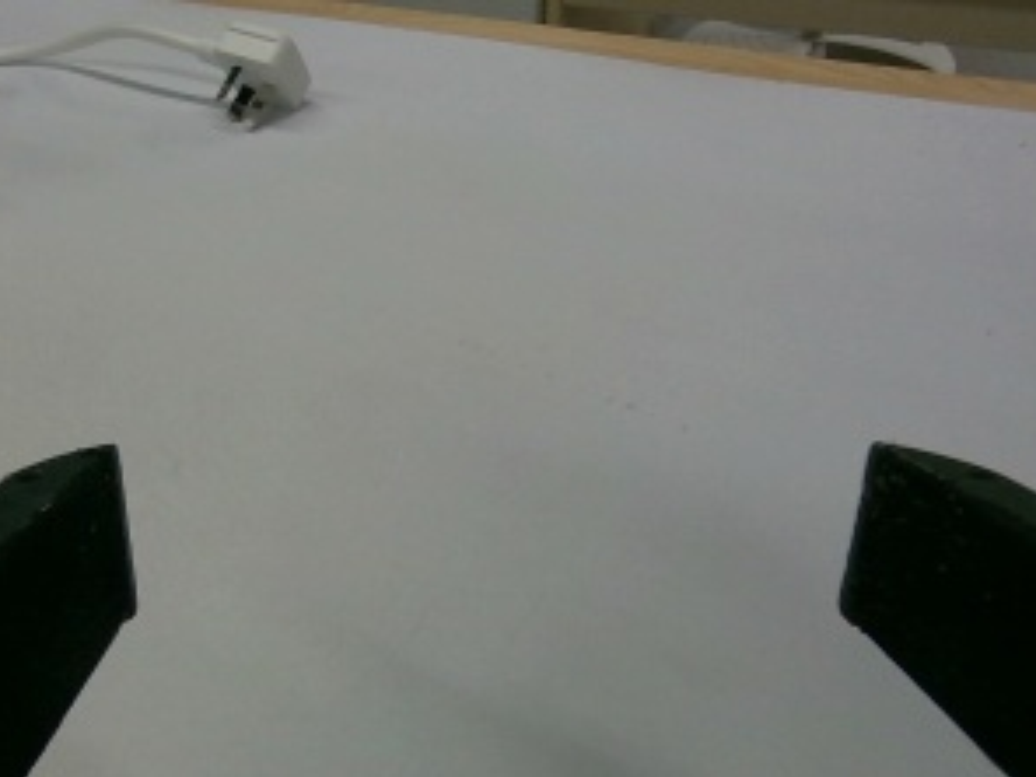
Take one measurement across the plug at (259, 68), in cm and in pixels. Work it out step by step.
Physical size ~ 3.4 cm
Edges: (226, 82), (298, 53)
Apparent size = sqrt((298 - 226)**2 + (82 - 53)**2) = 78 px
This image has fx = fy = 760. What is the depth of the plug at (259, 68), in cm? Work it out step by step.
Distance from the camera = focal length * physical size / apparent size = 760 * 3.4 / 78 = 33.1 cm
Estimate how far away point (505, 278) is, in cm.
24.0
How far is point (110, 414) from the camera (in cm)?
20.6
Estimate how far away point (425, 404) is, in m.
0.20
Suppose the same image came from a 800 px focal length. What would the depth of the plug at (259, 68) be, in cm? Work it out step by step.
Distance from the camera = focal length * physical size / apparent size = 800 * 3.4 / 78 = 34.9 cm
